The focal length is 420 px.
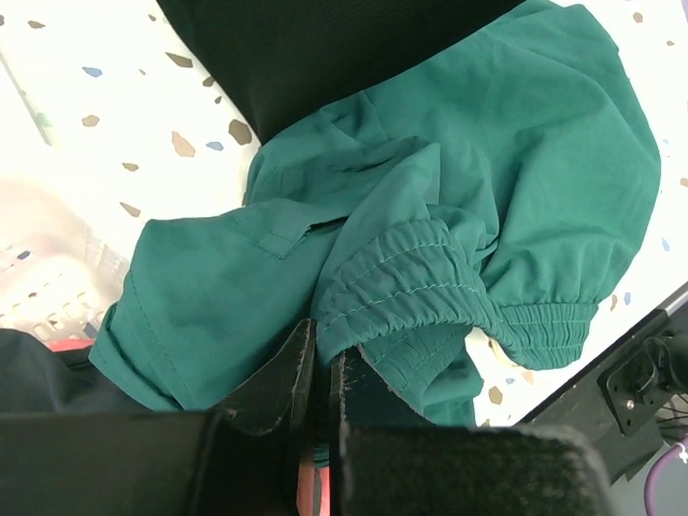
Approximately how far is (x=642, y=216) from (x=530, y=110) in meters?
0.120

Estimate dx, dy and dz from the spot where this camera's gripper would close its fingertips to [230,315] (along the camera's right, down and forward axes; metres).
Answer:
(-0.036, -0.005, 0.005)

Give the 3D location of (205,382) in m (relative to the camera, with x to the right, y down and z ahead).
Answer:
(-0.051, 0.042, 0.146)

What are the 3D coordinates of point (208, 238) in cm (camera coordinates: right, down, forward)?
(-5.6, -0.9, 16.4)

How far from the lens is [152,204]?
27.4cm

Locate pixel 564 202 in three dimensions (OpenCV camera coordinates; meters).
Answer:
(0.158, -0.044, 0.308)

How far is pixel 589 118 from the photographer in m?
0.304

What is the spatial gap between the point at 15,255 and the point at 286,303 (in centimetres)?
17.1

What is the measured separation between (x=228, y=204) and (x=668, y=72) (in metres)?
0.529

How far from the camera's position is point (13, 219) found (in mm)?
194

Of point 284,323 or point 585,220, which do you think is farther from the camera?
point 585,220

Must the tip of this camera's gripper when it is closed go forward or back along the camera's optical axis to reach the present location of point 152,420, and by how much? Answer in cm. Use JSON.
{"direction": "back", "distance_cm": 11.5}

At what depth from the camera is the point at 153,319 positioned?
150 millimetres

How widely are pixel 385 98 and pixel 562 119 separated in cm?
13.4

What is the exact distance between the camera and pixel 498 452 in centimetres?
3.2

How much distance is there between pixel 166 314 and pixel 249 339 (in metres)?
0.032

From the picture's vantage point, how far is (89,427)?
3.3 cm

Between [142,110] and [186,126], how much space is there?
0.093ft

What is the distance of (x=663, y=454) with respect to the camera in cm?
45.4

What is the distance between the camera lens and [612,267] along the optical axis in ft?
1.044

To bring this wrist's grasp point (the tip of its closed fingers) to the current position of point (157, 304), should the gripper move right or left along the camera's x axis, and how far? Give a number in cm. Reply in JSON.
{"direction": "left", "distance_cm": 6.2}

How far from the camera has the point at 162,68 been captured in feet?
0.916

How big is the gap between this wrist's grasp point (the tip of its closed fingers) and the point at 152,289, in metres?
0.066

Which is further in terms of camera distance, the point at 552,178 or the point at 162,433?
the point at 552,178

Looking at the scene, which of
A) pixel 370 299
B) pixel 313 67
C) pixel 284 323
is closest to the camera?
pixel 370 299

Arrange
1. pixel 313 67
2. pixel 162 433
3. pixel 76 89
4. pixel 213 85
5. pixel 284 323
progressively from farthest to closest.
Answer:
pixel 213 85, pixel 76 89, pixel 313 67, pixel 284 323, pixel 162 433

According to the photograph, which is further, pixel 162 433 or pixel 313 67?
pixel 313 67
